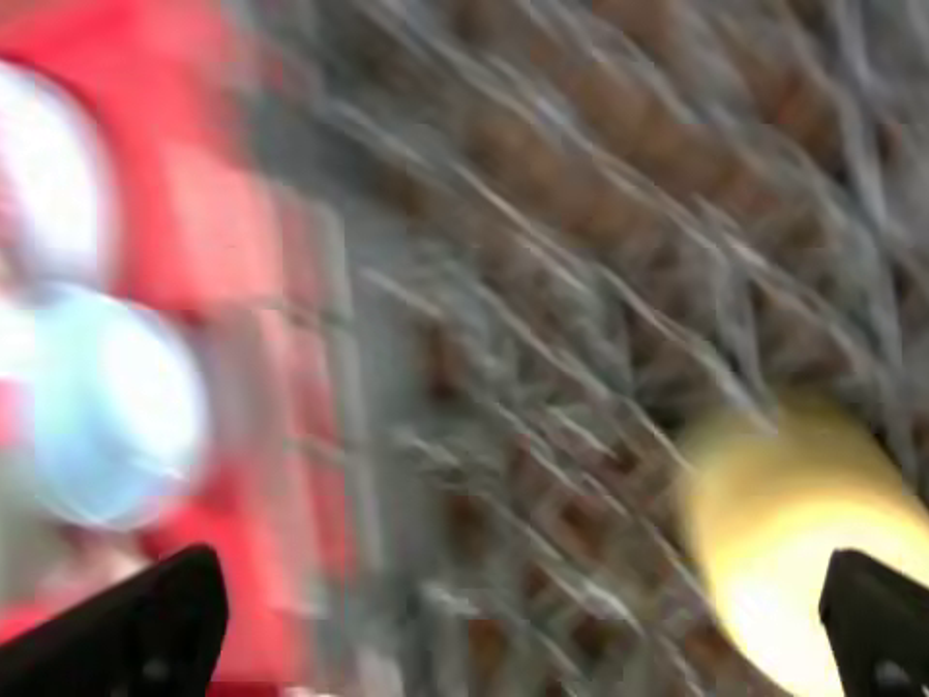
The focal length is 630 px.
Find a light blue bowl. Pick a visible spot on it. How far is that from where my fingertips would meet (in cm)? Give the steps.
Where the fingertips would meet: at (522, 577), depth ~ 9.5 cm
Light blue bowl: at (115, 386), depth ~ 33.9 cm
Ahead = object depth - fingertip depth = 33.9 - 9.5 = 24.4 cm
Right of the fingertips ~ -22.2 cm
Down from the fingertips ~ -1.3 cm
Distance = sqrt(ahead**2 + right**2 + down**2) = sqrt(24.4**2 + (-22.2)**2 + (-1.3)**2) = 33.0 cm
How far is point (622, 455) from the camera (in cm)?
26.5
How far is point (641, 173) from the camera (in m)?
0.246
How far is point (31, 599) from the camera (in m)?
0.357
